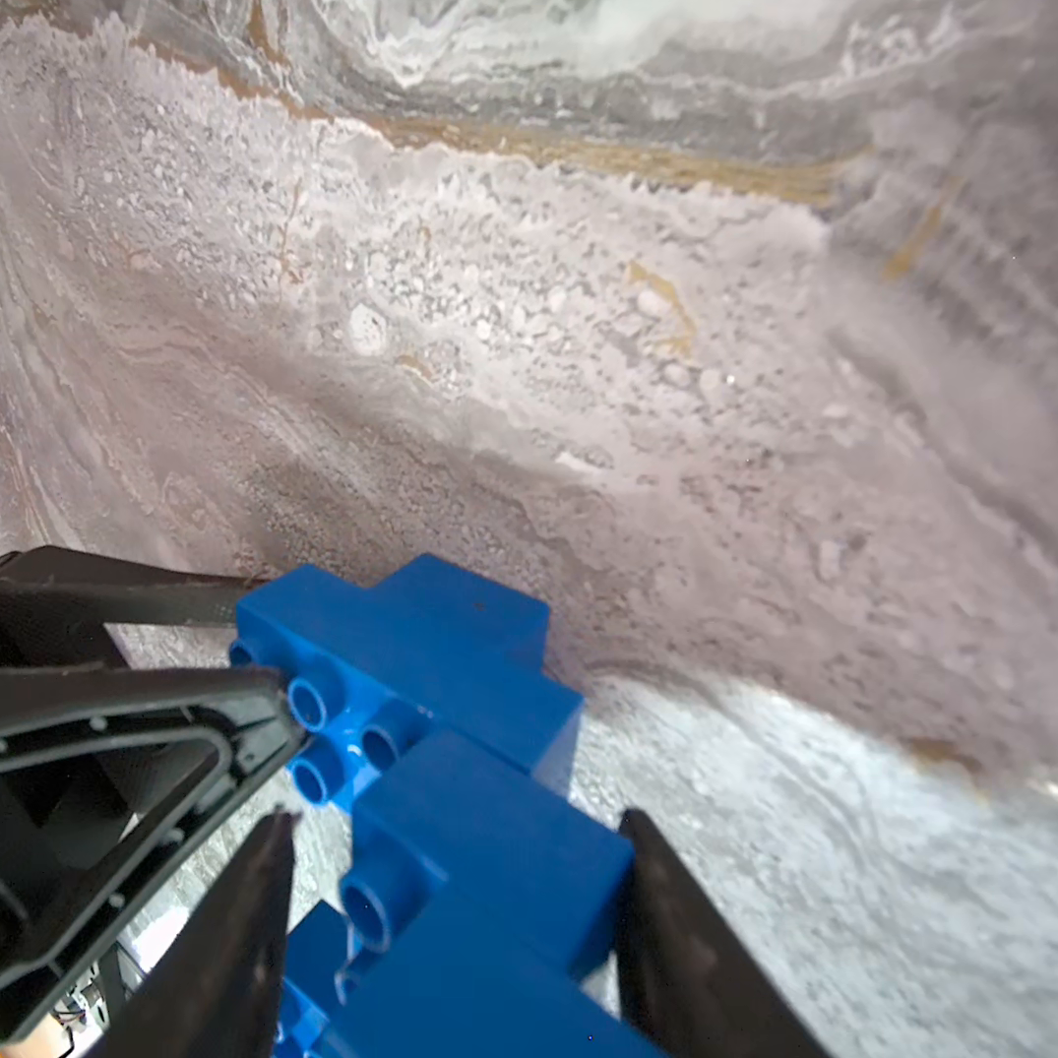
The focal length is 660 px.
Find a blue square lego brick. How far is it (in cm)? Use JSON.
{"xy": [457, 827], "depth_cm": 8.4}
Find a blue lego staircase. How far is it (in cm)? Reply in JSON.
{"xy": [431, 979], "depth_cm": 6.8}
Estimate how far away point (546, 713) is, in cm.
10.4
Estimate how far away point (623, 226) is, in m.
0.10
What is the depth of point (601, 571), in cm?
12.3
